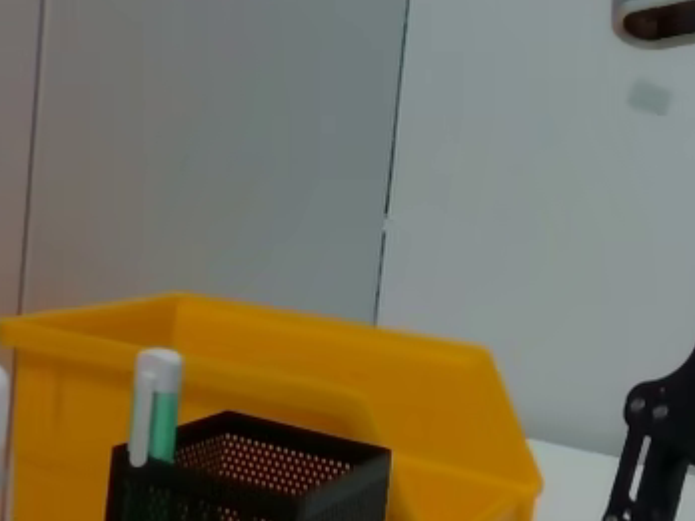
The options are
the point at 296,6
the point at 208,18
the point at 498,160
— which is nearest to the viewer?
the point at 208,18

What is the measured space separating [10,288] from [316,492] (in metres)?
0.28

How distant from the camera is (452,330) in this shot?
951 mm

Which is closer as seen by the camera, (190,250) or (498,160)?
(190,250)

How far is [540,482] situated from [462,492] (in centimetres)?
3.7

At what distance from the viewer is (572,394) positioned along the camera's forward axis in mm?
916

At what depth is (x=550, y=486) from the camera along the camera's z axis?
0.79m

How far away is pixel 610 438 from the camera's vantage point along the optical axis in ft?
2.97

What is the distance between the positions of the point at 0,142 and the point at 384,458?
0.899ft

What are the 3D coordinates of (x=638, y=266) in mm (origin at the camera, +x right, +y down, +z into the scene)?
(214, 4, 890)

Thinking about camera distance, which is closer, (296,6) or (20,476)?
(20,476)

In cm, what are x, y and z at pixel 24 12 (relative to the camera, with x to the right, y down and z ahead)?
(-15.6, -12.0, 59.3)

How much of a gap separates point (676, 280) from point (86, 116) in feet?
1.49

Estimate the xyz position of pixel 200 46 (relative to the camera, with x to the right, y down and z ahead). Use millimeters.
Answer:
(-87, -127, 720)

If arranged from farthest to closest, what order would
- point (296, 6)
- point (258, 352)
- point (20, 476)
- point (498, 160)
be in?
point (498, 160)
point (296, 6)
point (258, 352)
point (20, 476)

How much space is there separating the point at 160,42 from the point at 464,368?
0.848ft

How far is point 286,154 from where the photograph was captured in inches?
32.33

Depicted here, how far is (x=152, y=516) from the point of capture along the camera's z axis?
0.40 meters

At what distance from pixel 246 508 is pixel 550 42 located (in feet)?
1.98

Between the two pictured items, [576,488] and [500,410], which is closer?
[500,410]

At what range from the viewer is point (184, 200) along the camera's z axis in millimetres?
728

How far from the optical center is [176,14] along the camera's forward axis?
695 mm

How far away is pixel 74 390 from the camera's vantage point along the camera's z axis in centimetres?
53.3
